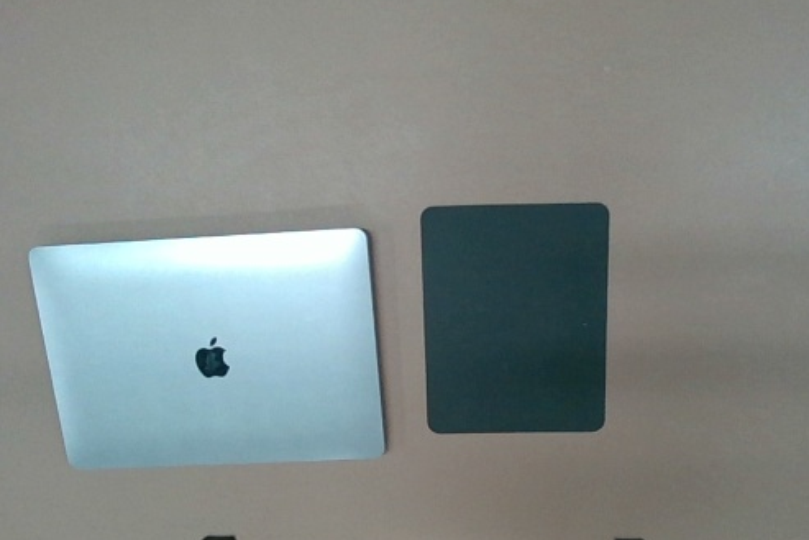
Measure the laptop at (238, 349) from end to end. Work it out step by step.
Actual span ≈ 30.7 cm
Edges: (48, 360), (376, 342)
Span in pixels = √((376 − 48)² + (360 − 342)²) = 328 px
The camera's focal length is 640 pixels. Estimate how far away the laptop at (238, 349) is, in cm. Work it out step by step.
Depth = focal length × actual span ÷ span in pixels = 640 × 30.7 ÷ 328 = 59.9 cm
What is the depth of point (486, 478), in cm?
60.5
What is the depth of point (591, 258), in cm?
56.2
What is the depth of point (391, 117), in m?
0.54
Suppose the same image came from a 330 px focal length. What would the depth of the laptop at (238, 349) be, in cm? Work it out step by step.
Depth = focal length × actual span ÷ span in pixels = 330 × 30.7 ÷ 328 = 30.9 cm
